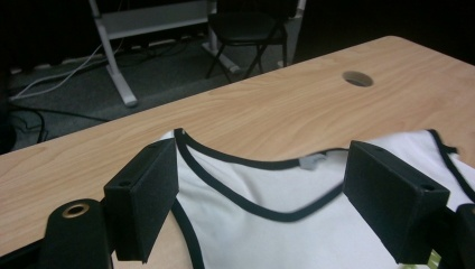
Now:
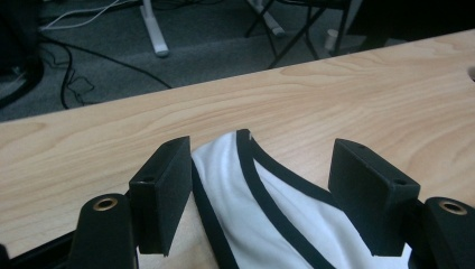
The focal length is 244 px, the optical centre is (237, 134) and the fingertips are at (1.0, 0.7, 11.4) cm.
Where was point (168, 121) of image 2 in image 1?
[131, 134]
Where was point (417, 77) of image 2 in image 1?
[306, 83]
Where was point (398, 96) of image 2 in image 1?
[291, 97]
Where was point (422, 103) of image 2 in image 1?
[308, 98]
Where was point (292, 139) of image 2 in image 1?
[216, 132]
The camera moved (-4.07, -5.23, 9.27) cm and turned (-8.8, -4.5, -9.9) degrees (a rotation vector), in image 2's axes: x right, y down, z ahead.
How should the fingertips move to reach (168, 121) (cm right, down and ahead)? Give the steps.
Match in image 1: (131, 134)
Lens distortion: small
With the camera's turn undone = (131, 134) rotated by (8.8, 4.5, 9.9) degrees = (156, 80)
Shift in y = 80 - 121 = -41 px
Pixels from centre = 80 - 134 = -54 px
Depth = (focal length * move down - pixels from centre * move ahead) / shift = (244 * (-5.23) - (-54) * 9.27) / (-41) = (-1276.12 - (-500.58)) / (-41) = -775.54 / (-41) = 18.9 cm
Right of the camera = (x - centre x) * depth / focal length = (168 - 237) * 18.9 / 244 = -5.3 cm
Down from the camera = (y - centre y) * depth / focal length = (121 - 134) * 18.9 / 244 = -1.0 cm
From the fingertips = (right, down, depth) - fingertips = (-5.3, -1.0, 18.9) - (1.0, 0.7, 11.4) = (-6.3, -1.7, 7.5) cm
Is that point where the fingertips would close? no
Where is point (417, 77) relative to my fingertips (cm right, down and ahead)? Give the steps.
Match in image 1: (306, 83)
Lens distortion: small
With the camera's turn undone = (306, 83) rotated by (8.8, 4.5, 9.9) degrees = (342, 56)
Shift in x = 342 - 417 = -75 px
Pixels from centre = 342 - 237 = 105 px
Depth = (focal length * move right - pixels from centre * move ahead) / shift = (244 * (-4.07) - 105 * 9.27) / (-75) = (-993.08 - 973.35) / (-75) = -1966.43 / (-75) = 26.2 cm
Right of the camera ~ 19.5 cm
Down from the camera ~ -6.2 cm
From the fingertips = (right, down, depth) - fingertips = (19.5, -6.2, 26.2) - (1.0, 0.7, 11.4) = (18.5, -6.9, 14.8) cm
Is that point where the fingertips would close? no
